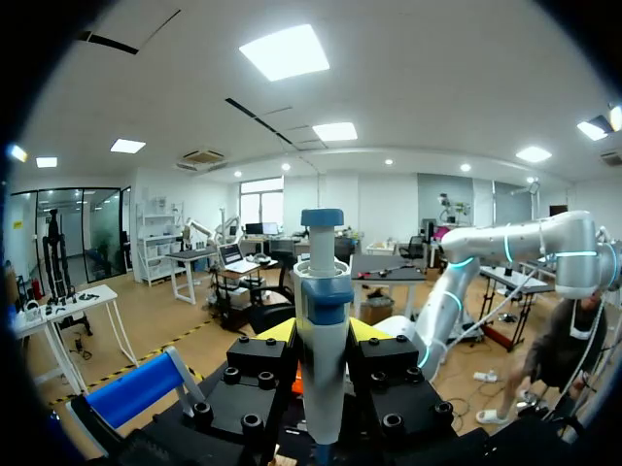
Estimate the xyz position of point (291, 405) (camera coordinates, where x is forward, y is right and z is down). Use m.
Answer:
(0.445, -0.086, 0.458)

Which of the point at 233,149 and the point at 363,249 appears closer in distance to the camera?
the point at 233,149

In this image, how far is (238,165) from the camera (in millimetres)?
4082

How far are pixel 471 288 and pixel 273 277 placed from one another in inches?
164.49

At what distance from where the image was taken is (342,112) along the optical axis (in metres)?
2.23

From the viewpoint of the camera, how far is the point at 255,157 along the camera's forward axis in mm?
3974

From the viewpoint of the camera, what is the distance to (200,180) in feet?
15.76

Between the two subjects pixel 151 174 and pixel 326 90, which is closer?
pixel 326 90

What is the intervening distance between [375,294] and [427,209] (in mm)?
3330

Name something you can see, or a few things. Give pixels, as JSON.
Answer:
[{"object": "pipette", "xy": [323, 291]}]

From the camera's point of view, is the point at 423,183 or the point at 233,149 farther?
the point at 423,183

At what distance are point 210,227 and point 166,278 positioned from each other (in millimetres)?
1985

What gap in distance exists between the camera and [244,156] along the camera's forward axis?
3.86m

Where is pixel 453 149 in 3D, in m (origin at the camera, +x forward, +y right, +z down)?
(2.997, 2.463, -1.743)

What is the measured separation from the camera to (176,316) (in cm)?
219.0

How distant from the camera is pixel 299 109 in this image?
2.15 metres

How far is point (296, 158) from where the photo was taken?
3.98 m

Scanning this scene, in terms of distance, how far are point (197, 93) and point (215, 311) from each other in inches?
108.64
